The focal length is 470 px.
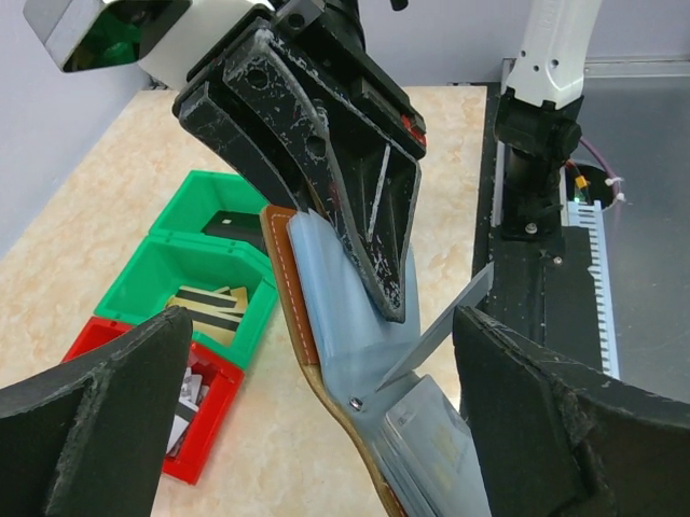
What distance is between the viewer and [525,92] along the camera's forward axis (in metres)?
0.504

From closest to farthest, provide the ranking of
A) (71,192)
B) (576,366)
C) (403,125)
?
(576,366) < (403,125) < (71,192)

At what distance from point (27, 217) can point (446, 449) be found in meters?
0.827

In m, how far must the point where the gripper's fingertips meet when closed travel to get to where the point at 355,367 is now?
0.022

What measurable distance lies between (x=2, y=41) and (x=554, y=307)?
869mm

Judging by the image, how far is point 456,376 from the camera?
493 millimetres

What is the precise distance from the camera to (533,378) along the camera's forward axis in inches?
3.71

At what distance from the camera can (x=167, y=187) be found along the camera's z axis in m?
0.750

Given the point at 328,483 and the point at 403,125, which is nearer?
the point at 403,125

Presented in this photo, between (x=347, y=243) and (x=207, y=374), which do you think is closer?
(x=347, y=243)

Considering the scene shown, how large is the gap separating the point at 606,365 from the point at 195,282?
482 mm

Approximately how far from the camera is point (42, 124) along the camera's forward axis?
76.3cm

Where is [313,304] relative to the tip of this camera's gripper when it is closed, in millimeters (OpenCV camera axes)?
(-3, -4, 8)

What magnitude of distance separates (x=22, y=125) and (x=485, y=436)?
0.871m

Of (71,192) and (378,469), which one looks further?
(71,192)

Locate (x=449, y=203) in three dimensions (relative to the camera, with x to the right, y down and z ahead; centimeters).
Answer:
(14.1, -7.6, 64.5)

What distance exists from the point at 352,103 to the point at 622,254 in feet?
1.589

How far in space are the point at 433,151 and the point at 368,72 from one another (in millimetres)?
538

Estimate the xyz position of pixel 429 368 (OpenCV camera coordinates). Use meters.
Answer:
(0.089, 0.117, 0.500)

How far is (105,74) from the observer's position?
2.916 ft

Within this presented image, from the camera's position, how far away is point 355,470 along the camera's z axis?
44.8 cm

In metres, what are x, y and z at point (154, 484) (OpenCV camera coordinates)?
(-0.049, 0.058, 0.116)

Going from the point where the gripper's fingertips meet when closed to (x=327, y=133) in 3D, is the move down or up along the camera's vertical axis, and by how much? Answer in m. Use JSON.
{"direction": "up", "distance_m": 0.068}

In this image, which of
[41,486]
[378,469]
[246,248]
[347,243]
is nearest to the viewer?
[41,486]

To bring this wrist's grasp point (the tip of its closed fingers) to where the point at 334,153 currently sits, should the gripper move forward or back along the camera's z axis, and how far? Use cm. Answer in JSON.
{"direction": "forward", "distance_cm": 5.1}

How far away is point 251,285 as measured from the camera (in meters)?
0.569

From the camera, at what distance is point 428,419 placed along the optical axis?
0.516ft
